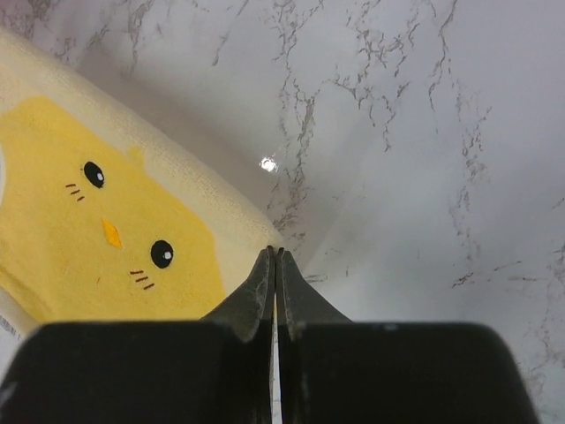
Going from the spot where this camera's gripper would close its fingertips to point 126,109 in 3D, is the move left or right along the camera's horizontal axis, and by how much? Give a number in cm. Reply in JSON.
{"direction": "left", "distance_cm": 8.0}

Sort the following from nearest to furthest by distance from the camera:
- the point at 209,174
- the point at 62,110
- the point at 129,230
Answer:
the point at 209,174
the point at 62,110
the point at 129,230

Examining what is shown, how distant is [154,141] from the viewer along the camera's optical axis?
0.170 m

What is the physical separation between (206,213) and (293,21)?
135 millimetres

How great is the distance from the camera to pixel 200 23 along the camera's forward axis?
23.2 cm

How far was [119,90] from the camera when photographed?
25.4cm

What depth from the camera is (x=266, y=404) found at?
0.069 m

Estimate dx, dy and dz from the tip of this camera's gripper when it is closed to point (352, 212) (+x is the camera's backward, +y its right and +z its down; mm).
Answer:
(-59, 45, -21)

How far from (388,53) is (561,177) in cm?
11.3

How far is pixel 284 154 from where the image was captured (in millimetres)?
219

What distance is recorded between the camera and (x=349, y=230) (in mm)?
209

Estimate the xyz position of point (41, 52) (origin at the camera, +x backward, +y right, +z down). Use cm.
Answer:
(-20.0, -14.0, -9.4)

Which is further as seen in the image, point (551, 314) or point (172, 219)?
point (172, 219)

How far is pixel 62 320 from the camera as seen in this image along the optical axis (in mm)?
266

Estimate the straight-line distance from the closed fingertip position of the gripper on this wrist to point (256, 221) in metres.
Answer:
0.021

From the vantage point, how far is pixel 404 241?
19.9 cm

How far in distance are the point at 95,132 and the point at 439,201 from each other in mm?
197

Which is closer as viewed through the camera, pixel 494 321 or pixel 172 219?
pixel 494 321

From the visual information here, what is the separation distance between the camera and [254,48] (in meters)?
0.222

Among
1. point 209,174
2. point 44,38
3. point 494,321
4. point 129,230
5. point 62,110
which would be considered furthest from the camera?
point 44,38

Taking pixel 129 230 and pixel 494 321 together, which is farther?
pixel 129 230

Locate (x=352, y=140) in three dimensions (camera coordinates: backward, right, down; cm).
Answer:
(-20.6, 4.3, -4.3)

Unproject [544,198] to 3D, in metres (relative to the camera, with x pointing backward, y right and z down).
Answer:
(-0.178, 0.137, -0.008)

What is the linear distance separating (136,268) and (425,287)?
0.634 ft

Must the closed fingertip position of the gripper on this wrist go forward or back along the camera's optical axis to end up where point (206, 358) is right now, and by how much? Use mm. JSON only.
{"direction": "back", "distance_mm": 117}

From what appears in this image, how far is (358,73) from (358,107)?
20 mm

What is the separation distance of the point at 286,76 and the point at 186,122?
76mm
